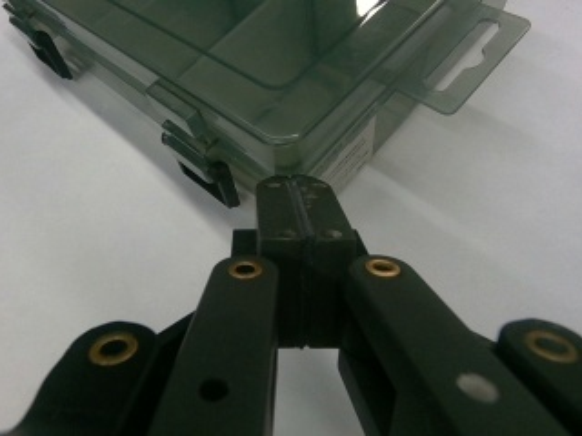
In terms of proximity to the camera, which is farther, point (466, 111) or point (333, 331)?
point (466, 111)

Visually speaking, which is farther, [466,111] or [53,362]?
[466,111]

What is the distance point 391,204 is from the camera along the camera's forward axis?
13.9cm

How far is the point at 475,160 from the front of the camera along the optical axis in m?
0.143

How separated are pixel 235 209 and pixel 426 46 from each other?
0.265 ft

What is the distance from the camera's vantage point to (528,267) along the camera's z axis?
12.4cm

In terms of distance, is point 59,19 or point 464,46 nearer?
point 464,46

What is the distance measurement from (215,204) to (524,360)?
4.37 inches

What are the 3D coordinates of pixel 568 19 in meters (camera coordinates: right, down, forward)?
(0.110, -0.079, 0.165)

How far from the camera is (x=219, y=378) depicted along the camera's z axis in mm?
51

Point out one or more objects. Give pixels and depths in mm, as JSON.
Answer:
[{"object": "latch", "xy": [202, 166], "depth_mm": 123}]

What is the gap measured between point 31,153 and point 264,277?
0.154 m

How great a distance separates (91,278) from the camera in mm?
139

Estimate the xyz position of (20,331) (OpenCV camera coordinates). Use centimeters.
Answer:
(-9.6, 4.1, 13.3)

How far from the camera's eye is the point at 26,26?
16.3cm

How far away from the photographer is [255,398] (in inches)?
1.91

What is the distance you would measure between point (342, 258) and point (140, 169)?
4.35 inches

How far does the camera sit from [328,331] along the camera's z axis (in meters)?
0.085
